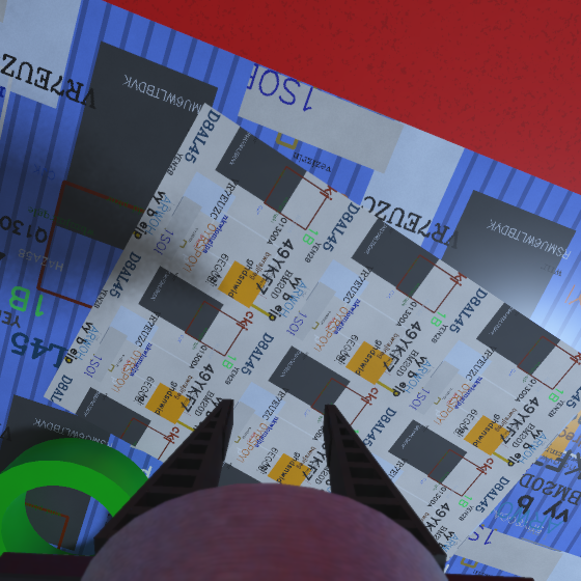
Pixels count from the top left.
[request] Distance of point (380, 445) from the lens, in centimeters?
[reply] 27.6
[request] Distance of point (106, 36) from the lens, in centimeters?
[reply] 22.3
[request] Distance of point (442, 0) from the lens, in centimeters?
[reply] 21.9
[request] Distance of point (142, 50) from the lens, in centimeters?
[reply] 22.5
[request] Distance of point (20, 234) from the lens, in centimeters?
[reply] 24.8
